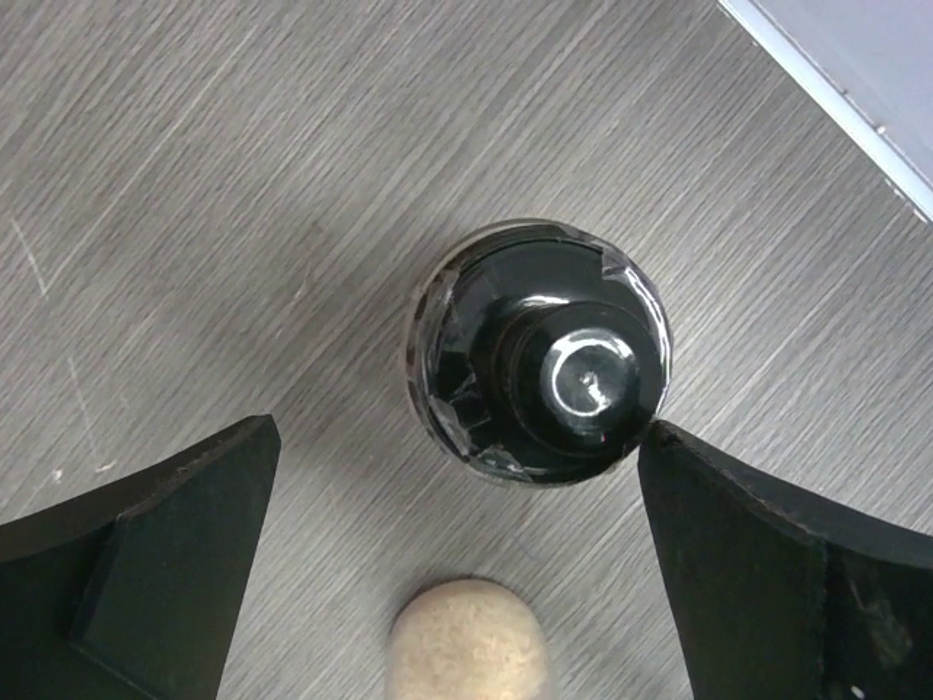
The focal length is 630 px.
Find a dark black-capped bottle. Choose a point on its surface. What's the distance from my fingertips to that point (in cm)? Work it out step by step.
Where the fingertips would meet: pixel (451, 434), depth ≈ 14.9 cm
Dark black-capped bottle: pixel (538, 353), depth ≈ 11.9 cm
Ahead = object depth - fingertip depth = 11.9 - 14.9 = -3.0 cm
Right of the fingertips ≈ 1.7 cm
Down from the fingertips ≈ -1.9 cm
Straight-line distance = sqrt(ahead^2 + right^2 + down^2) = sqrt((-3.0)^2 + 1.7^2 + (-1.9)^2) = 3.9 cm
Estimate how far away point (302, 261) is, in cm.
23.2
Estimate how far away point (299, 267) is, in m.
0.233
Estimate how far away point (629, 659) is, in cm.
25.8
